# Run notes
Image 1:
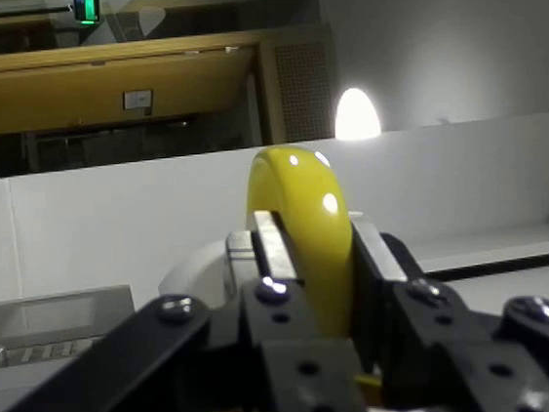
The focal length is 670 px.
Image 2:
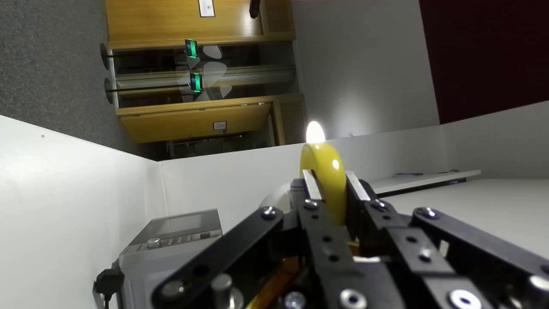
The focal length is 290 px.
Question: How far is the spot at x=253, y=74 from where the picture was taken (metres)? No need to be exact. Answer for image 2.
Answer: Approx. 4.5m.

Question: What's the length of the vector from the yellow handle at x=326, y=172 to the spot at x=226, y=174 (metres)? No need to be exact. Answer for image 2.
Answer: Approx. 1.4m.

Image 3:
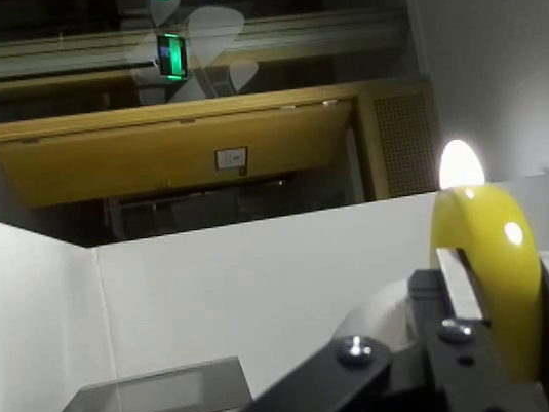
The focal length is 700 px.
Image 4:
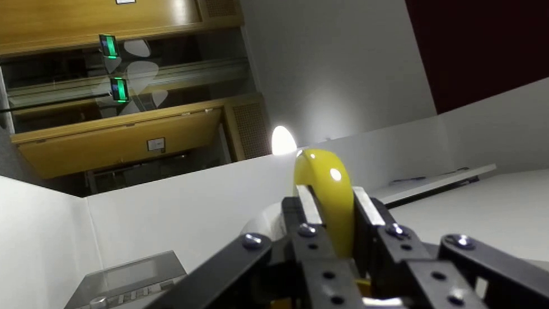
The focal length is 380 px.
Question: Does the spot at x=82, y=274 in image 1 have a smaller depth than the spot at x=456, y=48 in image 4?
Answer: Yep.

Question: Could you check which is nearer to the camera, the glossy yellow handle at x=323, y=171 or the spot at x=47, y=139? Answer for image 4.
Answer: The glossy yellow handle at x=323, y=171.

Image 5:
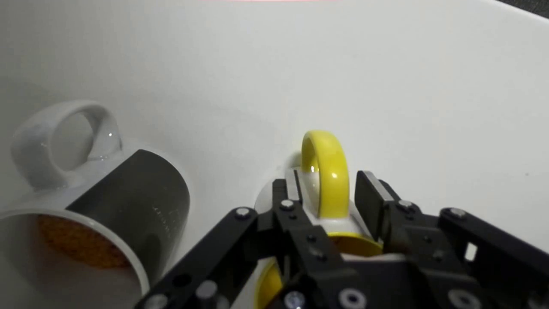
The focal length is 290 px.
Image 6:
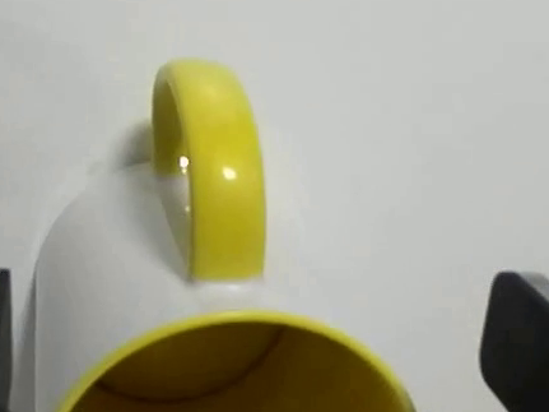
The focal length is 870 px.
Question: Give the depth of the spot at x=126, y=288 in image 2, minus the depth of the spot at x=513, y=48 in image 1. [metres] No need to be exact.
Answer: -2.0m.

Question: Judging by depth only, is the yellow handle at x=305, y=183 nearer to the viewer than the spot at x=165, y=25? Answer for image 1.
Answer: Yep.

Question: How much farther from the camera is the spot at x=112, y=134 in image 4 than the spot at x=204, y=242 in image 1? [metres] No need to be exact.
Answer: 2.6m.

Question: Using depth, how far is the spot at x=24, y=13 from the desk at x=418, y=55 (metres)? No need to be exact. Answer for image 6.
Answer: Approx. 0.1m.

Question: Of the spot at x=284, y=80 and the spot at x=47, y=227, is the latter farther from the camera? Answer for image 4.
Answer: Nope.

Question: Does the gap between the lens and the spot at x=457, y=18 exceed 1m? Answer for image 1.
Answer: Yep.

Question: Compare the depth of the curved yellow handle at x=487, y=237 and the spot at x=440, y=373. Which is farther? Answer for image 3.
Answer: The curved yellow handle at x=487, y=237.

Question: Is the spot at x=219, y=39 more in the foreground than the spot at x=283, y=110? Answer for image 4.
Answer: Nope.

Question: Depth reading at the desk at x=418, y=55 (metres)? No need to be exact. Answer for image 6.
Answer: Approx. 0.3m.

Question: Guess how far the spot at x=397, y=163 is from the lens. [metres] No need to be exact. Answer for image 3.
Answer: Approx. 4.3m.

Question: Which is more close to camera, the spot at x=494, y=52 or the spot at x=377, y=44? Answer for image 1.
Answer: The spot at x=494, y=52.

